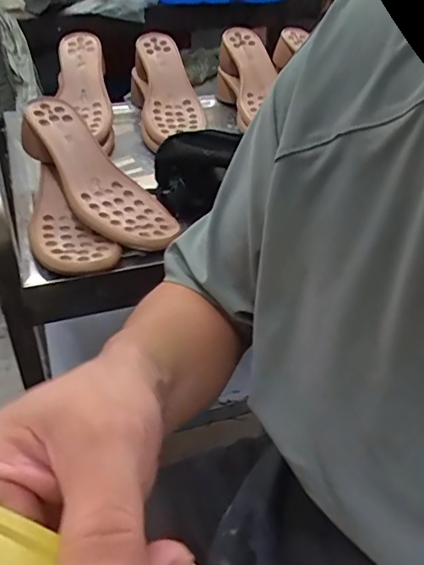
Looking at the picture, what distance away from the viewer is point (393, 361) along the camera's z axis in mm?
278

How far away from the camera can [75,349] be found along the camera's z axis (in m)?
0.571

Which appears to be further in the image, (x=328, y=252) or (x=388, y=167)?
(x=328, y=252)

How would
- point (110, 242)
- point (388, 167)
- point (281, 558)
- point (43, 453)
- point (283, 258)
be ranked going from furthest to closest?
1. point (110, 242)
2. point (281, 558)
3. point (283, 258)
4. point (388, 167)
5. point (43, 453)

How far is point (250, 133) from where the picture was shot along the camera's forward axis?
354mm

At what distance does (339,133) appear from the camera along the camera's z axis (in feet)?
0.906

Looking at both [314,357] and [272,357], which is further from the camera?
[272,357]

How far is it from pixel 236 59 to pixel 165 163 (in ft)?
1.134

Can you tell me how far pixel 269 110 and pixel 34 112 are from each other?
0.364 m

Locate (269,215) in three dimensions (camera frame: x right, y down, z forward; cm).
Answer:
(3.6, -4.2, 32.1)

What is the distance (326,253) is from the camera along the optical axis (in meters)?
0.295

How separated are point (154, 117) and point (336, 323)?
1.797ft

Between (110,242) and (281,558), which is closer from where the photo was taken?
(281,558)

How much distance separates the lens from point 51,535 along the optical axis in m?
0.150

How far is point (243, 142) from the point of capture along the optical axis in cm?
35.7

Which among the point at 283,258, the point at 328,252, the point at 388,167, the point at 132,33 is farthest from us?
the point at 132,33

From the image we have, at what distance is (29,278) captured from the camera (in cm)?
53.9

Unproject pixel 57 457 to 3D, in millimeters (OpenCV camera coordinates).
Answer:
(-48, 54, 158)

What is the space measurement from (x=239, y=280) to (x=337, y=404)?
110mm

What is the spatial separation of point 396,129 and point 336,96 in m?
0.043

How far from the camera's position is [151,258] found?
52.6 centimetres

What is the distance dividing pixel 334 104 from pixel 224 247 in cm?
12.4

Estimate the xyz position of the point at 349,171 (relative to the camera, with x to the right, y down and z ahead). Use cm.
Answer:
(7.5, -6.0, 27.7)
